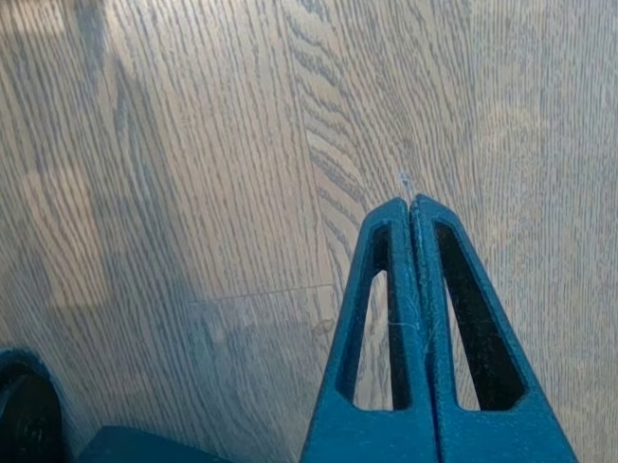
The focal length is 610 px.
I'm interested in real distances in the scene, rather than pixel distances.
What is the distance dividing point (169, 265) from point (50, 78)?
166 millimetres

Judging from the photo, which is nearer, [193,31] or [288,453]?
[193,31]

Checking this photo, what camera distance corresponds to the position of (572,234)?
0.465 m

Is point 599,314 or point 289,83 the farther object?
point 599,314

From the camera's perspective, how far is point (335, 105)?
1.466 ft

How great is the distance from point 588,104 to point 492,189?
9.1 cm

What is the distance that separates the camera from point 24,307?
54.2 cm

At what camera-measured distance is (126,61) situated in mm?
449

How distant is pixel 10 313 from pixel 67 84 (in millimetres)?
213

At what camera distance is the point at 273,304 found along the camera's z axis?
0.519 metres

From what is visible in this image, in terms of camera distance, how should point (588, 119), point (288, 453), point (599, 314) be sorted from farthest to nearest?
1. point (288, 453)
2. point (599, 314)
3. point (588, 119)

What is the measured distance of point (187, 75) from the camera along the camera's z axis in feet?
1.475

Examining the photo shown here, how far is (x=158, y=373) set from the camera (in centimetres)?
55.9

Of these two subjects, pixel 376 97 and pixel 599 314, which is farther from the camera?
pixel 599 314

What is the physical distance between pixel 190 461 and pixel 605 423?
372mm

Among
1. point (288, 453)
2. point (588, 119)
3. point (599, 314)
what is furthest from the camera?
point (288, 453)

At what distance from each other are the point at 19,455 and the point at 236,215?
0.851 feet

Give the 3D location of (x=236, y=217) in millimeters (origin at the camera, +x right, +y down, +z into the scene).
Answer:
(-56, -11, 491)

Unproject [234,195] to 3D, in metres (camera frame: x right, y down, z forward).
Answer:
(-0.057, -0.027, 0.483)

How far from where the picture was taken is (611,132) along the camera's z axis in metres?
0.432

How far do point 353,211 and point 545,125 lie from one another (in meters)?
0.158

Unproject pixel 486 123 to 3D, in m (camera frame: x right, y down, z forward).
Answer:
(0.131, -0.079, 0.439)

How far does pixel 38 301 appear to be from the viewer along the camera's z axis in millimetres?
539
